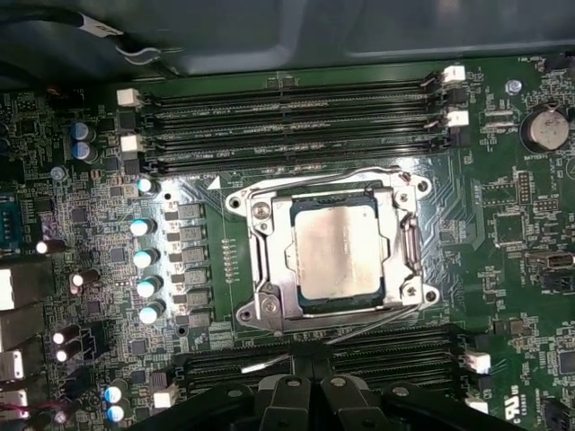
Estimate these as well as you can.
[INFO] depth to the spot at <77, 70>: 0.158 metres.
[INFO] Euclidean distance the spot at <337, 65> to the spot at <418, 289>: 0.119 metres.
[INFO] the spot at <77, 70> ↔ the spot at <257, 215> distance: 0.104 metres.
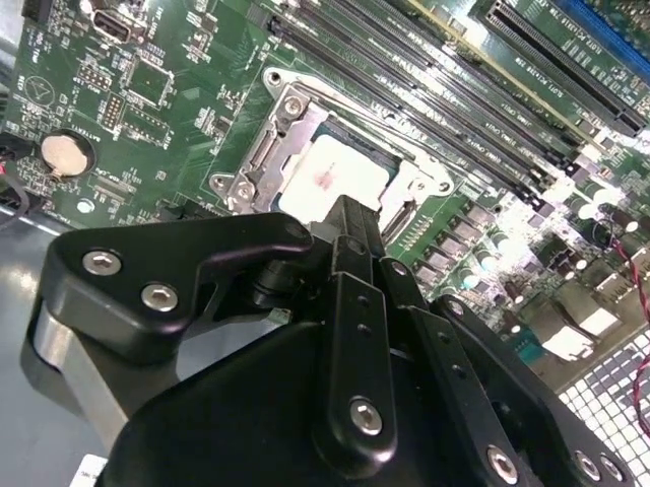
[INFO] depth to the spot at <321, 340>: 0.084 metres.
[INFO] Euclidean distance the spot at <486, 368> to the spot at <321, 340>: 0.049 metres.
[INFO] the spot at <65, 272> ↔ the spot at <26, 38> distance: 0.156 metres.
